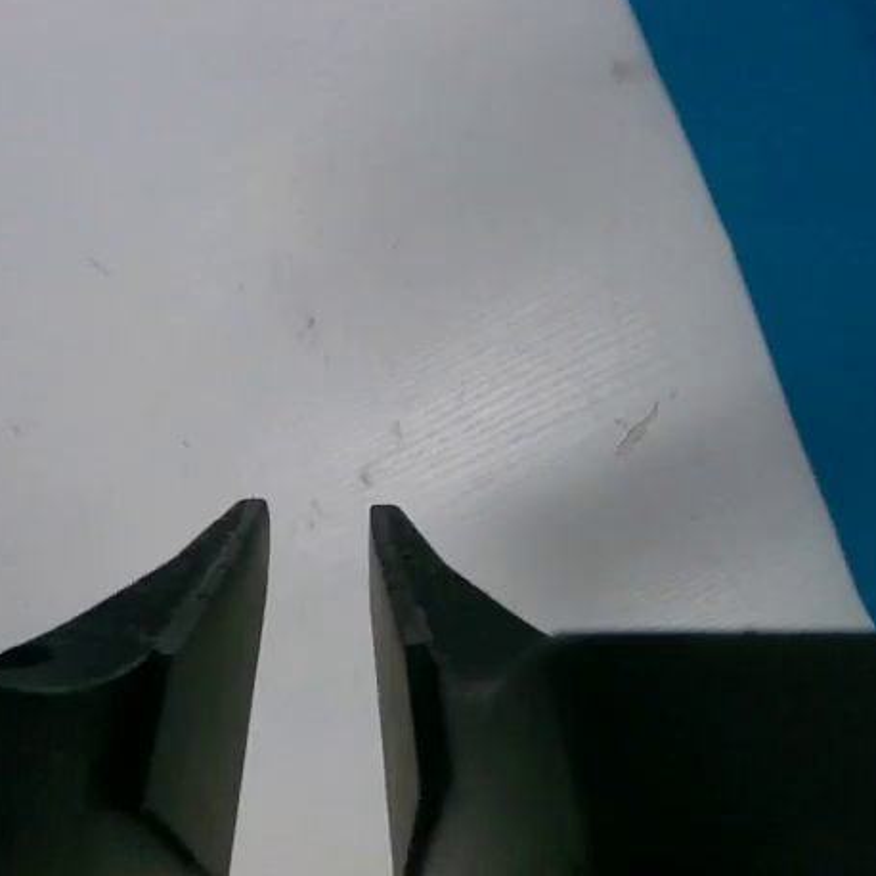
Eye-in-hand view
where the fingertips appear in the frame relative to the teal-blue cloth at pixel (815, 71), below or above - below
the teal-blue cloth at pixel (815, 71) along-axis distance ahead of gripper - 0.237 m
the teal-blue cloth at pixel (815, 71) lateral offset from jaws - 0.205 m right
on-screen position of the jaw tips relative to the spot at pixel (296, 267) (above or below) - below
